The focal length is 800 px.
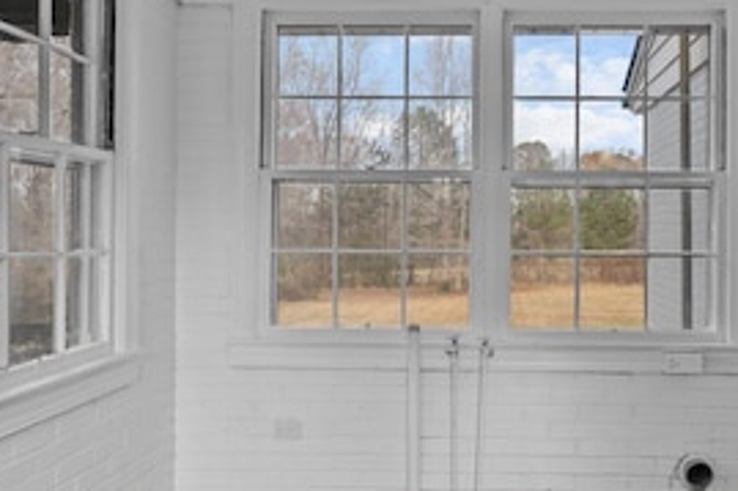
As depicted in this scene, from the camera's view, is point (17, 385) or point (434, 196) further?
point (434, 196)

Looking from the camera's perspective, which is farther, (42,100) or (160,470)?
(160,470)

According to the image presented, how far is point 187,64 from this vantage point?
380 centimetres

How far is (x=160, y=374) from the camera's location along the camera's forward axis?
3.66m

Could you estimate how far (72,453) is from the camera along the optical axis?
9.71 ft

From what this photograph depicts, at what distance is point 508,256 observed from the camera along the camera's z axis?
3.61 meters

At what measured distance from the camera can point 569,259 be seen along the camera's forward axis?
357 cm

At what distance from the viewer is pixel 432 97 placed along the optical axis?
12.1 ft

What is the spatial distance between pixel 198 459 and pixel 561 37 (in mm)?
2541

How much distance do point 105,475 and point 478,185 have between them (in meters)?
1.90

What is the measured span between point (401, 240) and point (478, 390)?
0.77 m

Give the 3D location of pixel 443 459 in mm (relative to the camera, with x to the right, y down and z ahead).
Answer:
(352, 956, 3606)

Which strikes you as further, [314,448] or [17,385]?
[314,448]

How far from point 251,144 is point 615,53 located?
1.73m

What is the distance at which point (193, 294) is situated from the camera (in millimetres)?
3802

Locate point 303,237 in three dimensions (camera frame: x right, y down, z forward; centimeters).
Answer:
(-28, -4, 379)

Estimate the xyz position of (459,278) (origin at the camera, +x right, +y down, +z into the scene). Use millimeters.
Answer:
(434, 148, 3660)

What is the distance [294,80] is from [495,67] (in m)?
0.94

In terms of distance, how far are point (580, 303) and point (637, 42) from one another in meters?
1.24

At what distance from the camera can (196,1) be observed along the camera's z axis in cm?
376

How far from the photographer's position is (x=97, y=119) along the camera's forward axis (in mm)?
3257
